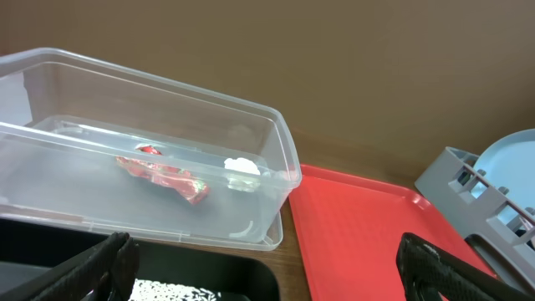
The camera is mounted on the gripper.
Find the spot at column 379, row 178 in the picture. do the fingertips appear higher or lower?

The fingertips are lower in the picture.

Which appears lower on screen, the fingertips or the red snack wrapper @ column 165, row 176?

The fingertips are lower in the image.

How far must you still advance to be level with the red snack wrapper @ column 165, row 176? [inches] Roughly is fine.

Something like 5 in.

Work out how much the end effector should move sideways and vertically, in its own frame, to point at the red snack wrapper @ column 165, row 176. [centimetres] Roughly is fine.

Move 9 cm left and 5 cm down.

